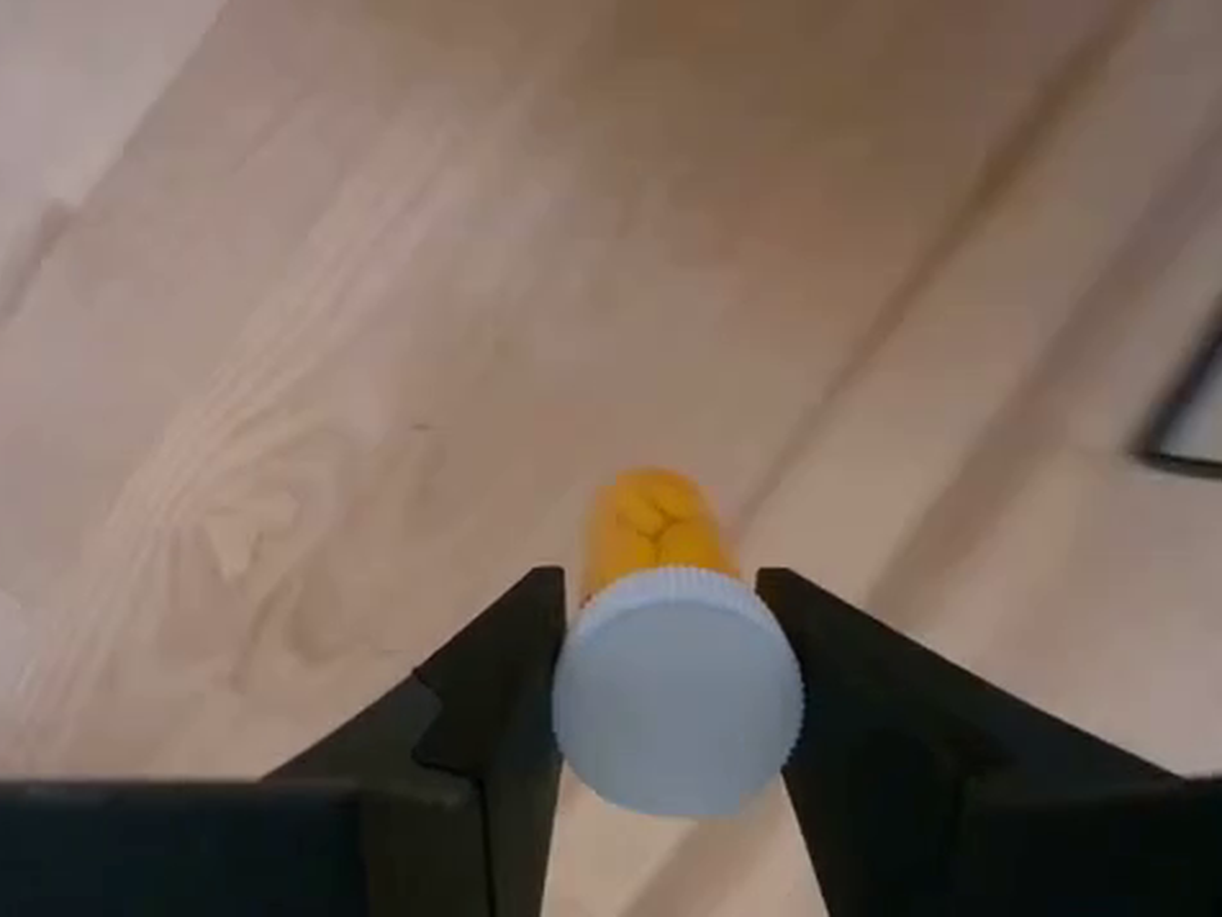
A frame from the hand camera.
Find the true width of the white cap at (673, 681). 24 millimetres
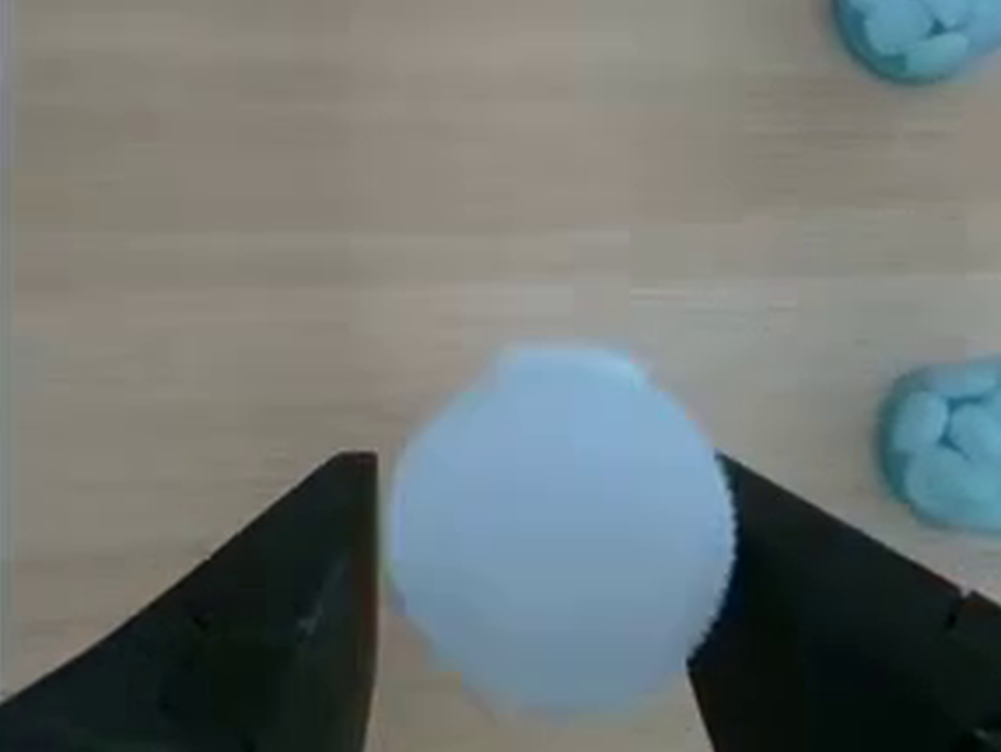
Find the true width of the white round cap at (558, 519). 25 millimetres
